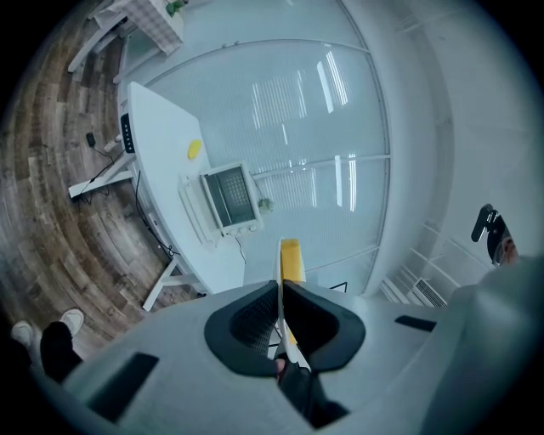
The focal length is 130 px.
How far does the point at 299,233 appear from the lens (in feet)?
3.88

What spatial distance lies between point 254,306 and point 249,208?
0.72 metres

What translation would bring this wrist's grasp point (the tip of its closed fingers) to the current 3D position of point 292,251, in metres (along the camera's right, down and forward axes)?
(0.009, -0.021, 0.008)

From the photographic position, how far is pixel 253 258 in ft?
4.06

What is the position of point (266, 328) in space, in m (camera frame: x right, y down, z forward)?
(-0.007, 0.089, 0.084)

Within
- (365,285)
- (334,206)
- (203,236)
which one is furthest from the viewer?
(365,285)

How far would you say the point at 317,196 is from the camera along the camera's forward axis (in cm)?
106.0

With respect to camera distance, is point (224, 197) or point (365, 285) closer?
point (224, 197)

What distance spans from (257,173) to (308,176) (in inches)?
15.85

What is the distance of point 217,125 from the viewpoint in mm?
750

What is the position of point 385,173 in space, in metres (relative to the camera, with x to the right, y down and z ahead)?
(1.146, -0.461, 1.048)

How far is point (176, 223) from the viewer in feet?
1.40

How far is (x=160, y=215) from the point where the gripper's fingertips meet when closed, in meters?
0.48

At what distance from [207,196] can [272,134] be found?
0.62m

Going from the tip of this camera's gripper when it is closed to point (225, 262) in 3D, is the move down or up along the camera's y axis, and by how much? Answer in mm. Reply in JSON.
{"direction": "down", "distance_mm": 229}

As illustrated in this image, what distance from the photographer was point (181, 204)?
478 mm

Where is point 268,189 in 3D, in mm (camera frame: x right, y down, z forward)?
(-52, -227, 984)

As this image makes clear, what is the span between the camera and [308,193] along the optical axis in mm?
1038

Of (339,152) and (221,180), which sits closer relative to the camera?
(221,180)

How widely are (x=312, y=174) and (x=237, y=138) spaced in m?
0.63

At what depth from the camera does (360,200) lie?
3.706 ft

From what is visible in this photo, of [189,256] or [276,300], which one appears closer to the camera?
[276,300]

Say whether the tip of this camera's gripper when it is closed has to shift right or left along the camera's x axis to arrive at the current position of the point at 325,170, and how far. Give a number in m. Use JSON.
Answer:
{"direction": "right", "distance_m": 0.410}

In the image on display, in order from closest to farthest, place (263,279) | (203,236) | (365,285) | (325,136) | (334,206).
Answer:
(203,236), (325,136), (334,206), (263,279), (365,285)

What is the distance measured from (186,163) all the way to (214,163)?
320mm

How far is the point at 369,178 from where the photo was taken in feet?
3.44

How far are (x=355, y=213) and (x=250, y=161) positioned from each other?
111.2 cm
